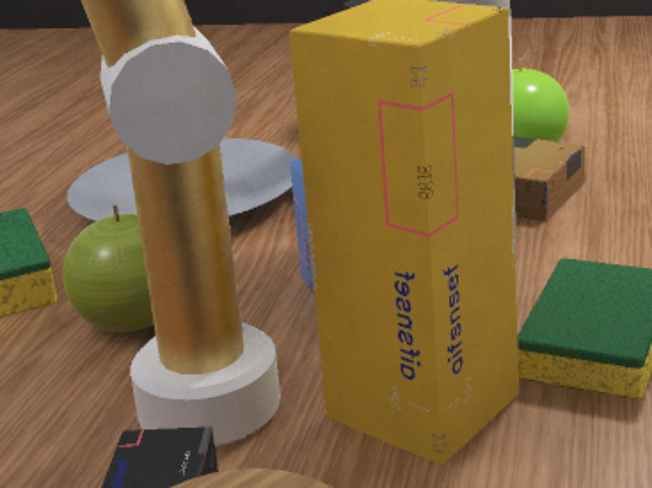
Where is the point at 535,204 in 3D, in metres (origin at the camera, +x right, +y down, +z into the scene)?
(0.145, -0.027, 0.740)

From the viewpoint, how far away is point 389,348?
50.2cm

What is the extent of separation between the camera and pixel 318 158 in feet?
1.591

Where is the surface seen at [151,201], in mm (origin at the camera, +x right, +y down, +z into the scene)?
(-81, -20, 497)

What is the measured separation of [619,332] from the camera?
55.7cm

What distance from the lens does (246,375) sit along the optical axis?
0.531 meters

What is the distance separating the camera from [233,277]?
0.530 meters

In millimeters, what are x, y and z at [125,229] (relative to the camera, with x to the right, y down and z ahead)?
(-117, -8, 624)

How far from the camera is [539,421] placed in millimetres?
535

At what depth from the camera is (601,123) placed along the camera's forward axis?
2.991ft

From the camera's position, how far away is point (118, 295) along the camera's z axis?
61.2cm

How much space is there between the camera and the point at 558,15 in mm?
1254
